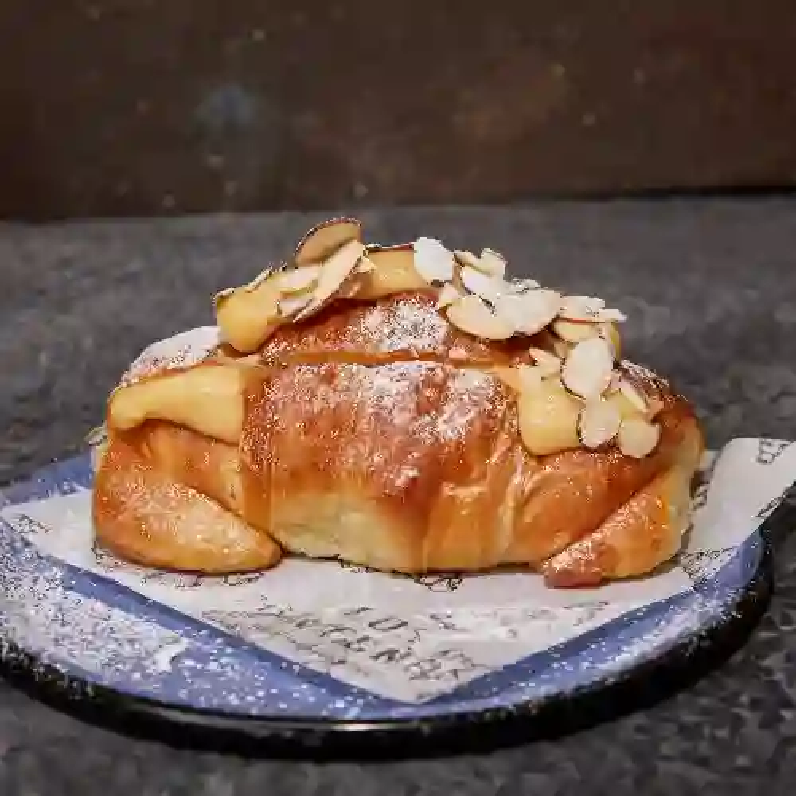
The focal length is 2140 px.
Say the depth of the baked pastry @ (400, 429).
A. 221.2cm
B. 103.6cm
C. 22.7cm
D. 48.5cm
D
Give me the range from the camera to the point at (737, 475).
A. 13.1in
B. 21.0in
B
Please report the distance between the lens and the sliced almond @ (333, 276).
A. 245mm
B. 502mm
B
